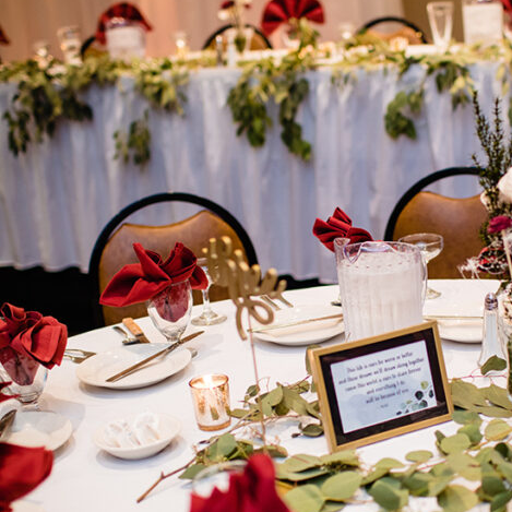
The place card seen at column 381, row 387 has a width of 0.17 meters.
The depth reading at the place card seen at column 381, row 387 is 1.48 meters.
